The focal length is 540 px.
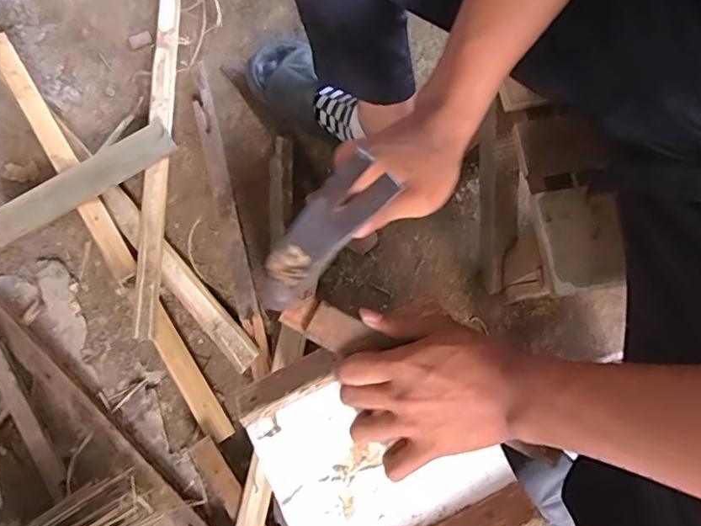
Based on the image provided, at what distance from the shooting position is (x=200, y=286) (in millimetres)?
743

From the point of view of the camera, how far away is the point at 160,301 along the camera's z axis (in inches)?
29.18

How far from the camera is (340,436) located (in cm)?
43.7

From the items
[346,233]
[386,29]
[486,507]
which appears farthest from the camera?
[386,29]

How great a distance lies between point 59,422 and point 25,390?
0.199ft

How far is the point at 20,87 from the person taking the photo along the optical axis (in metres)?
0.757

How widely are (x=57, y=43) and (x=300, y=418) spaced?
720 millimetres

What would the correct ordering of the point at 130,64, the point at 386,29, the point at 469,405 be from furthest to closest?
1. the point at 130,64
2. the point at 386,29
3. the point at 469,405

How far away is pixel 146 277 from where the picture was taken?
2.383 ft

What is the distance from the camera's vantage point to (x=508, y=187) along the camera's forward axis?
2.106ft

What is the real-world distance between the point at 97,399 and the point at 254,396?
37.9 centimetres

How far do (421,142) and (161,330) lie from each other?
1.582ft

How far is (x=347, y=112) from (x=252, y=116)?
170mm

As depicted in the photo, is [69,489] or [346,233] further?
[69,489]

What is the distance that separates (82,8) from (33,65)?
0.118m

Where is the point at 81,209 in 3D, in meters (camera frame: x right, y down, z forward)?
(-0.372, -0.074, 0.738)

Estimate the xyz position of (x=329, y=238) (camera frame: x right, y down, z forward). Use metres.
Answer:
(-0.013, -0.015, 0.322)

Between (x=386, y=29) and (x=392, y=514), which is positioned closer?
(x=392, y=514)

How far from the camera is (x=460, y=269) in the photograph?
0.767 metres

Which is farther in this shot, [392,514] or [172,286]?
[172,286]

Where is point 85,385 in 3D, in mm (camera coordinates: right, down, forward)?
(-357, 164, 730)

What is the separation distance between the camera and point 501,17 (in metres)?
0.377

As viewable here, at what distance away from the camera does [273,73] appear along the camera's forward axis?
0.766 m
